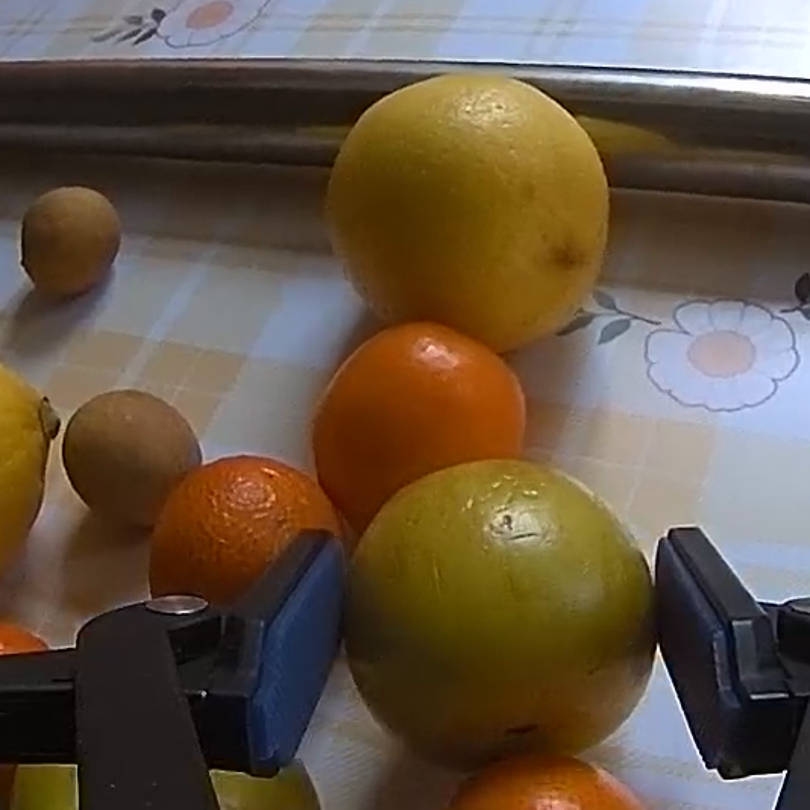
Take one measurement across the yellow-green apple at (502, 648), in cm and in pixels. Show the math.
Actual size ≈ 3.7 cm
Endpoints: (477, 459), (517, 755)
Apparent size = √((517 - 477)² + (755 - 459)²) = 299 px
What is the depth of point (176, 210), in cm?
29.5
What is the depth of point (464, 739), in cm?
12.9
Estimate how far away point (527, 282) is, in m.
0.21
